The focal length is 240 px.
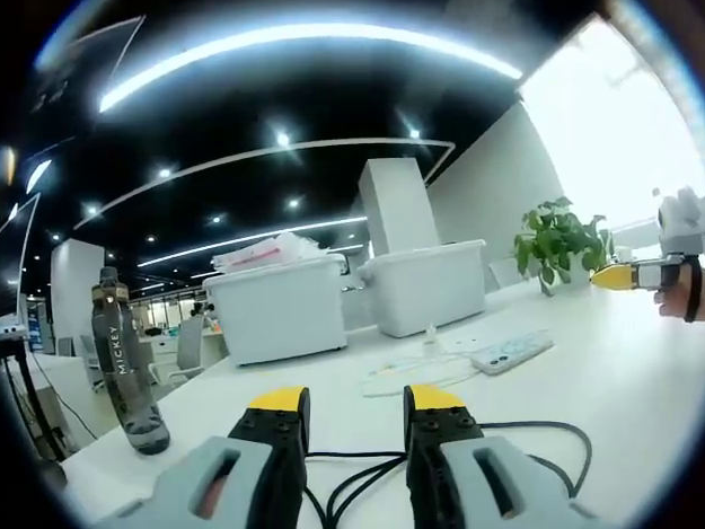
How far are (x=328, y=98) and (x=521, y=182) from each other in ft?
7.863

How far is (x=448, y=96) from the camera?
2.125 meters

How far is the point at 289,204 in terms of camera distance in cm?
432.2

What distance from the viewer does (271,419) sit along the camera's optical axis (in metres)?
0.067

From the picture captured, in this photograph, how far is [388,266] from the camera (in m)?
0.652

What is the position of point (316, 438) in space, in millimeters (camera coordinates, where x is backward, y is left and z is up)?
(-221, 44, -201)

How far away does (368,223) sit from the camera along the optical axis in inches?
140.06

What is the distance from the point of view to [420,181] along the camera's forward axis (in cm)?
315.5

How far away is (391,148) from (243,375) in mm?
3502

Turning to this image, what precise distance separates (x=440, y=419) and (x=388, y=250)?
2875mm

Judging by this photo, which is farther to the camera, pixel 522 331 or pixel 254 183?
pixel 254 183

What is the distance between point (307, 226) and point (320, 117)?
283.4 cm

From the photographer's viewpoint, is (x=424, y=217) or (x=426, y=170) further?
(x=426, y=170)

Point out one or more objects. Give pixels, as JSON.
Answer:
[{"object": "desk", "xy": [620, 380]}, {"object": "black cable", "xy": [519, 424]}]

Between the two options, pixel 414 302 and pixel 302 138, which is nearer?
pixel 414 302

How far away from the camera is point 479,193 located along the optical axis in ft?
9.780

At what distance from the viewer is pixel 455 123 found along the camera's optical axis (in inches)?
102.60

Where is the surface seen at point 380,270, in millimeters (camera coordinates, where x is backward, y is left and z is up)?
(-665, -79, -16)
